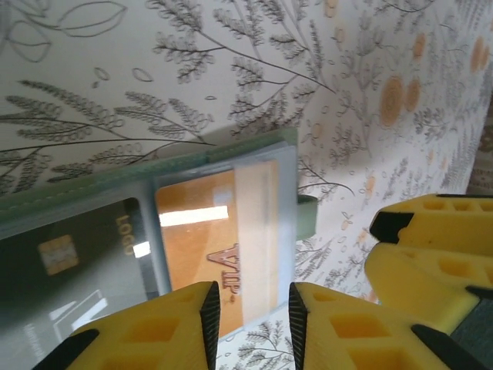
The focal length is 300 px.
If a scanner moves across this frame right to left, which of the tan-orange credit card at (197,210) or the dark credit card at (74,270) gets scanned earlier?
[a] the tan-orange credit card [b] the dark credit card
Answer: [a]
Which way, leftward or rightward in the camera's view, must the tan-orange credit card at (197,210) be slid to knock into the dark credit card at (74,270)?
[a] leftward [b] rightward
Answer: [a]
